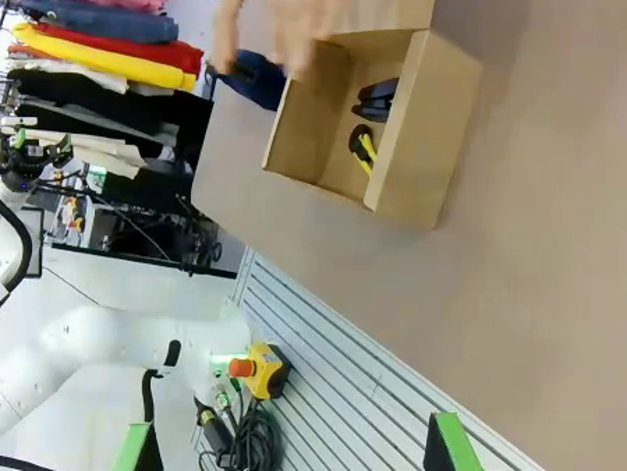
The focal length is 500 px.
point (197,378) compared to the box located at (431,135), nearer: box located at (431,135)
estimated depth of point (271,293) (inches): 39.5
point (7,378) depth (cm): 78.1
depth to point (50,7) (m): 1.639
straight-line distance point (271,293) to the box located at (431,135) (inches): 23.9
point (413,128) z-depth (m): 0.454
